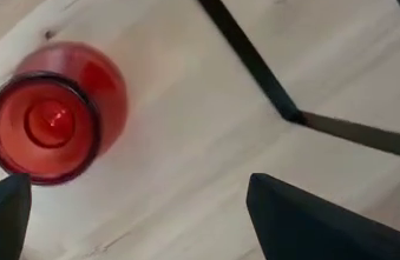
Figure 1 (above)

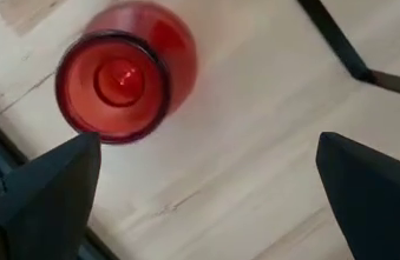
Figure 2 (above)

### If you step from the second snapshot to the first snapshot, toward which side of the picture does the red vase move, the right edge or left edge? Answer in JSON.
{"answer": "left edge"}

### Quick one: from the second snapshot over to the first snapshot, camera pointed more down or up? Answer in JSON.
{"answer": "up"}

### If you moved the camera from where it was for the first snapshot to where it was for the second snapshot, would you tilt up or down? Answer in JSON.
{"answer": "down"}

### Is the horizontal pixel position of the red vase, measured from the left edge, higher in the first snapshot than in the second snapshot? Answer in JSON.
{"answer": "no"}

